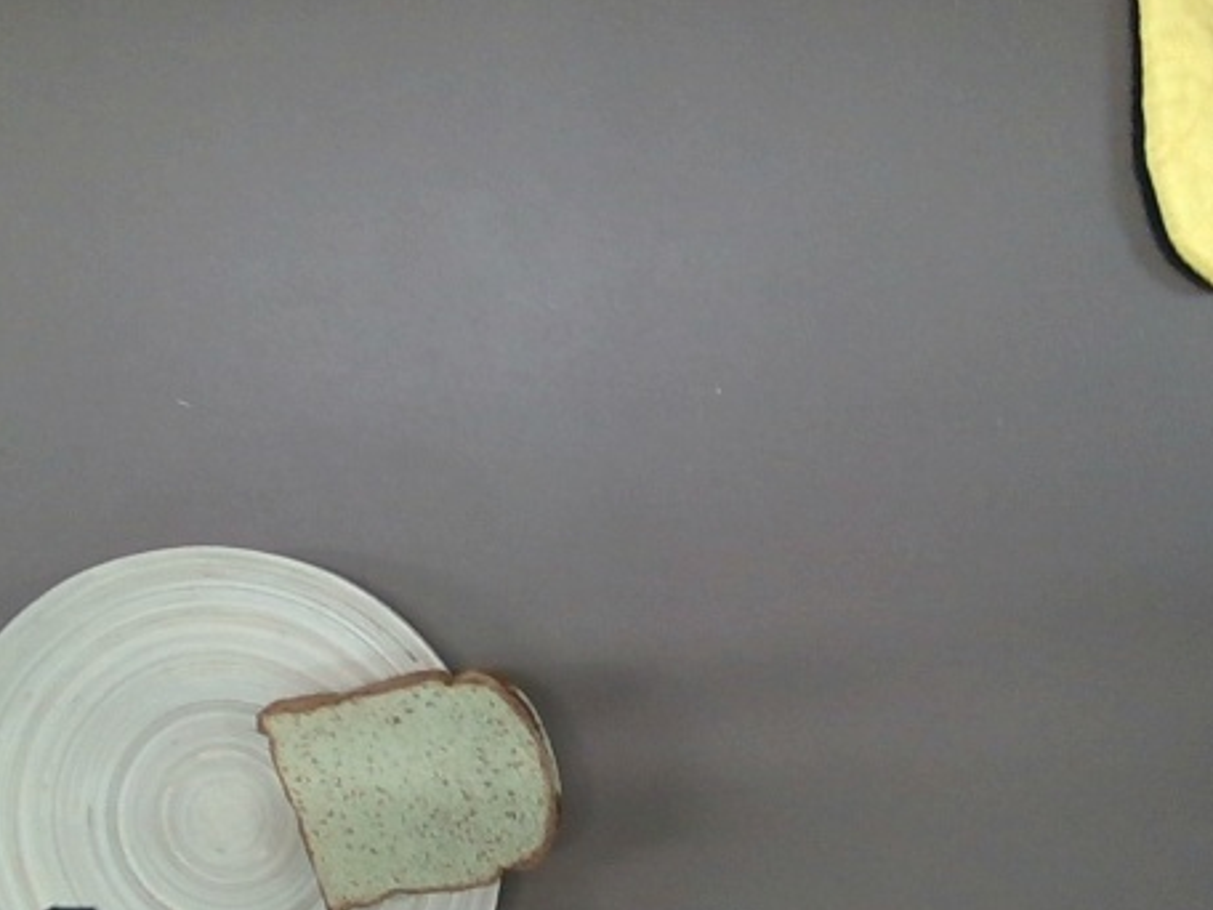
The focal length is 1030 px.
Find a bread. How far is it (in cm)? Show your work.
Position in the image: (421, 778)
Endpoints: (393, 679), (438, 890)
Size in pixels = √((438 − 393)² + (890 − 679)²) = 216 px
Actual size ≈ 11.0 cm
Depth = focal length × actual size ÷ size in pixels = 1030 × 11.0 ÷ 216 = 52.5 cm
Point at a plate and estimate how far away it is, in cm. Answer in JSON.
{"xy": [102, 778], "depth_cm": 55.7}
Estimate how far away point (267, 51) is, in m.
0.52
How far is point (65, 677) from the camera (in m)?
0.55
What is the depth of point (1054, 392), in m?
0.53
